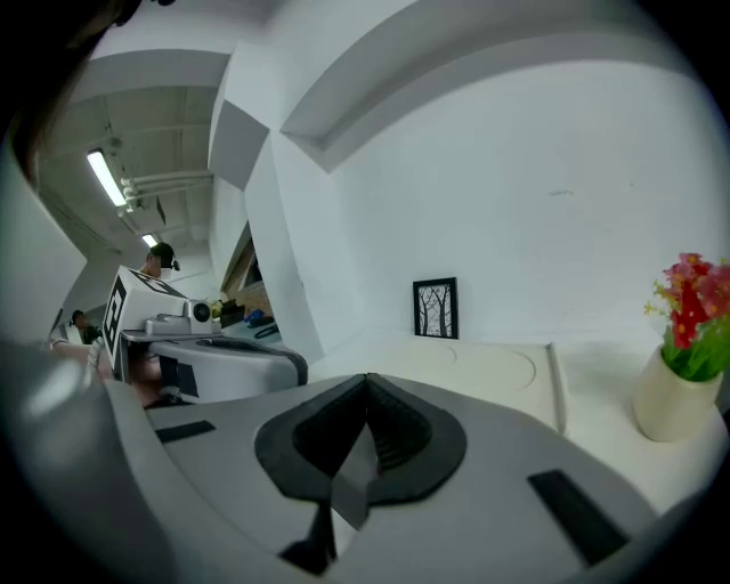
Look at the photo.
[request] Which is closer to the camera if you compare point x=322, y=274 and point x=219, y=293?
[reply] Point x=322, y=274.
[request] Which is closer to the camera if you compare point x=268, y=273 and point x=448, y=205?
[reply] Point x=448, y=205.
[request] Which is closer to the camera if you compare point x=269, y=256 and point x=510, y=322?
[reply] Point x=510, y=322.
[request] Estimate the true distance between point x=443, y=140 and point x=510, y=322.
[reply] 0.431m.
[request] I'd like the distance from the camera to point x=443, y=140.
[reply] 0.294m.
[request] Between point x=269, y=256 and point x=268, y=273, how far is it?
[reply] 0.094m.
